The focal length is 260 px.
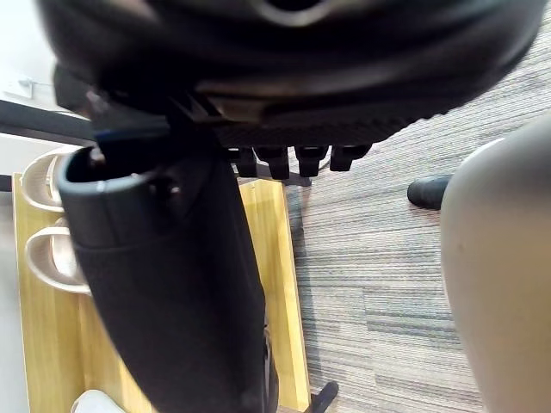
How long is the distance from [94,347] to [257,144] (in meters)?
0.476

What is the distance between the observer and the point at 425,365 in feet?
1.714

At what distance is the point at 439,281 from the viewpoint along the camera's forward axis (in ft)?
1.683

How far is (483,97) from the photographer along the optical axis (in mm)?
475

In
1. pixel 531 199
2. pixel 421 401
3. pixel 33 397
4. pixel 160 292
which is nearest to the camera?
pixel 160 292

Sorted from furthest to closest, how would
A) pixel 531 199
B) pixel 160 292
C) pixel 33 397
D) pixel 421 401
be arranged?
pixel 421 401 > pixel 33 397 > pixel 531 199 > pixel 160 292

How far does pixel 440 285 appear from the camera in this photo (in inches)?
20.14

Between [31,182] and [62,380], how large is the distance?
31.3cm

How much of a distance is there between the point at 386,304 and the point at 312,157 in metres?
0.556

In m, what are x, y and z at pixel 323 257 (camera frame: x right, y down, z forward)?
(0.107, 0.120, 0.657)

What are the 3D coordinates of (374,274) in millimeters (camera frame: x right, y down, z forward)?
(210, 144, 585)

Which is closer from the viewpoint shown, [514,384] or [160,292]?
[160,292]

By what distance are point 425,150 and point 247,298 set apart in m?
0.578

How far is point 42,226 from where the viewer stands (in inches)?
15.84

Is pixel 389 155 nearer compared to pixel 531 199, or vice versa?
pixel 531 199

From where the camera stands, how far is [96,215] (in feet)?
0.140

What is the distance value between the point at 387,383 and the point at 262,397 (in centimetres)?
63.6

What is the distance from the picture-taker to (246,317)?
61mm

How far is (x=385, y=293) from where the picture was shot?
22.46 inches

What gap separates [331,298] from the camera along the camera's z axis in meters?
0.644

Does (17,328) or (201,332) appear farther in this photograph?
(17,328)

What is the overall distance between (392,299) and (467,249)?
1.441 ft

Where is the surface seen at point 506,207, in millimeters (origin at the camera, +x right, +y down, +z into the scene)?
(135, -2, 154)
